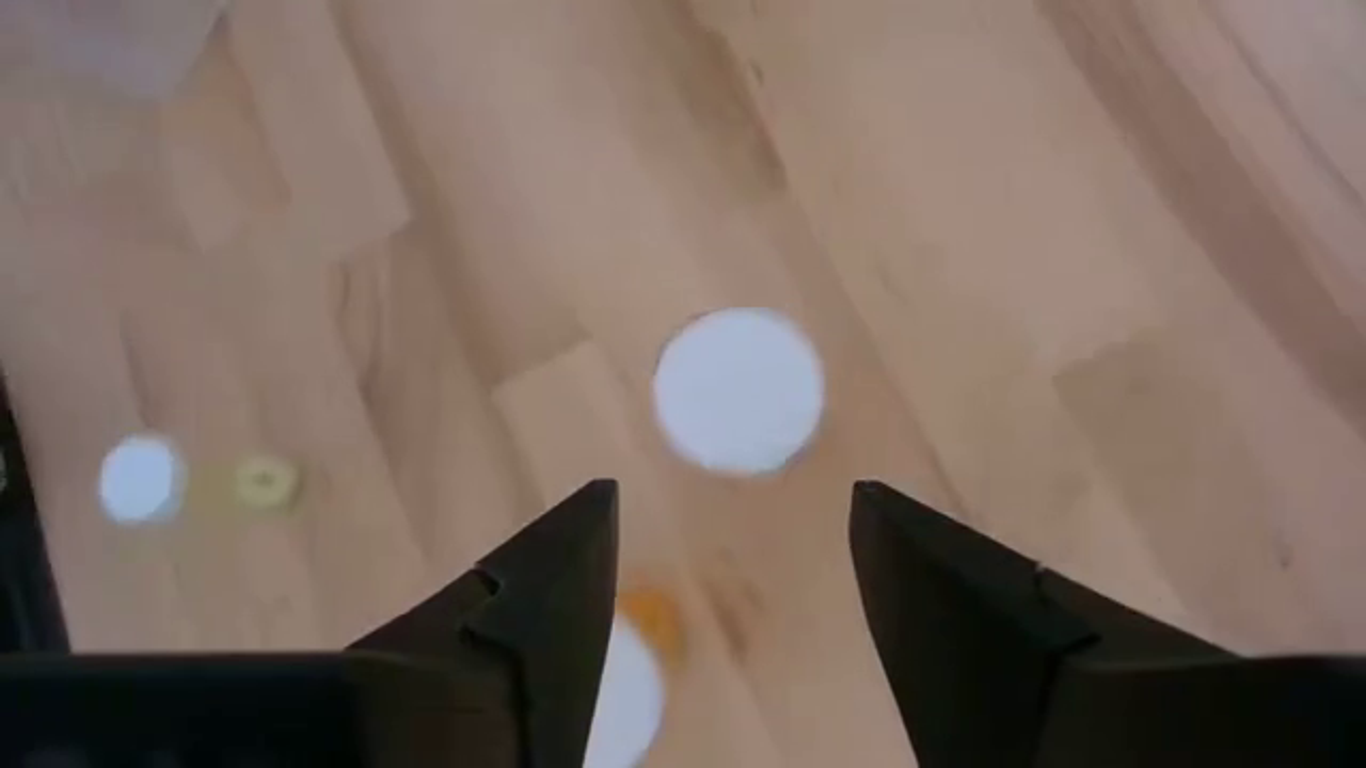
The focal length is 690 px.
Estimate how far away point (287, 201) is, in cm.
28.3
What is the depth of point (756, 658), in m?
0.227
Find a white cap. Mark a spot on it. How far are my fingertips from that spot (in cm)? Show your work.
Where the fingertips would meet: at (744, 506), depth ~ 10.9 cm
White cap: at (144, 472), depth ~ 27.2 cm
Ahead = object depth - fingertip depth = 27.2 - 10.9 = 16.3 cm
Right of the fingertips ~ -22.4 cm
Down from the fingertips ~ 1.5 cm
Straight-line distance = sqrt(ahead**2 + right**2 + down**2) = sqrt(16.3**2 + (-22.4)**2 + 1.5**2) = 27.7 cm
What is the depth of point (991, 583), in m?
0.070
